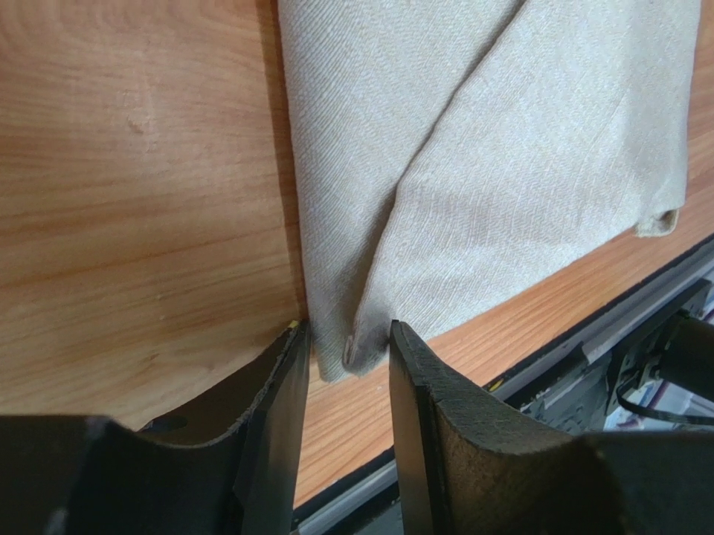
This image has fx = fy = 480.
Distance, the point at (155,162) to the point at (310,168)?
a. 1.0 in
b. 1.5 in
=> b
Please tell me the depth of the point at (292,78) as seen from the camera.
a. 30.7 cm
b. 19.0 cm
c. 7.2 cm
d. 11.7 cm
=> d
